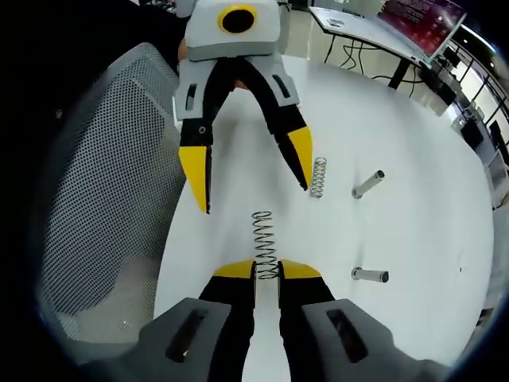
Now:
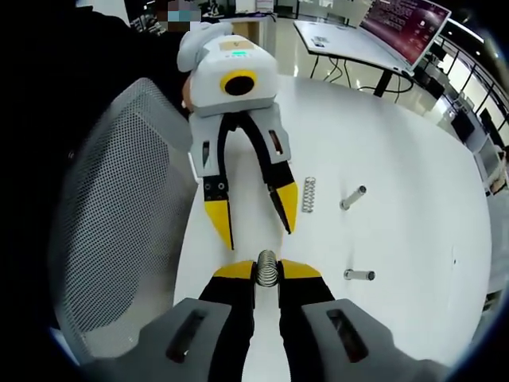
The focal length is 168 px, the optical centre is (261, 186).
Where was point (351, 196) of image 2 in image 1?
[366, 183]
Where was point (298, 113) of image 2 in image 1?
[310, 93]
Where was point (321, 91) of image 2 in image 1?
[335, 76]
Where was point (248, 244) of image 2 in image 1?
[244, 229]
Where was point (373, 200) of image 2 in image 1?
[386, 192]
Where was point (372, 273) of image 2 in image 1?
[386, 274]
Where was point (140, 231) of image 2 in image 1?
[125, 207]
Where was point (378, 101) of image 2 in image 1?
[393, 92]
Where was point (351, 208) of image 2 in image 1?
[363, 198]
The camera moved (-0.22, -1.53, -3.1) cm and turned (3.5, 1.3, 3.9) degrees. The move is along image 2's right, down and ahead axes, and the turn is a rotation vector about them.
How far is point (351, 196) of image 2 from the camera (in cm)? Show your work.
Same point in image 1: (366, 183)
Lens distortion: too large to triangulate
Depth: about 20.0 cm
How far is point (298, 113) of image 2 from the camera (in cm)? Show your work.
Same point in image 1: (310, 93)
Lens distortion: too large to triangulate
Depth: about 31.9 cm
